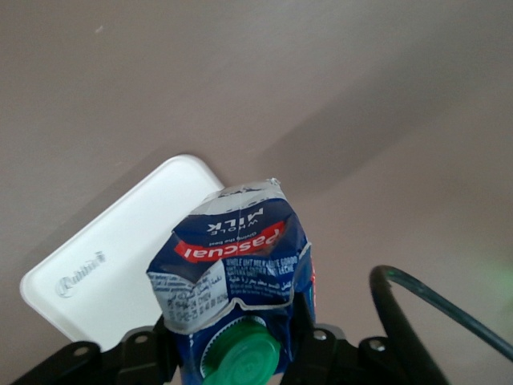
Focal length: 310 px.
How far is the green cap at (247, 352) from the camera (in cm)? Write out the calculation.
Real size ≈ 2.8 cm
Edges: (208, 352), (279, 352)
Size in pixels = 279 − 208 = 71 px
Distance from the camera = focal length × real size / size in pixels = 310 × 2.8 / 71 = 12.2 cm
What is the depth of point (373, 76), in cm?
40.3
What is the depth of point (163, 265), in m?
0.131
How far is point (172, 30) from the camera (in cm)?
36.5
